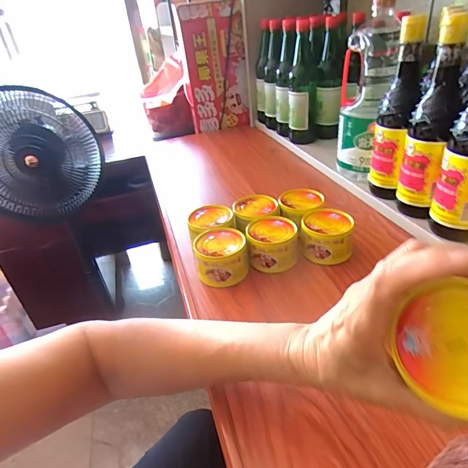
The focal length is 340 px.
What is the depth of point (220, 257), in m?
0.452
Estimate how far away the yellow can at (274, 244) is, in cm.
49.5
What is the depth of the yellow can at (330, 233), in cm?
49.6
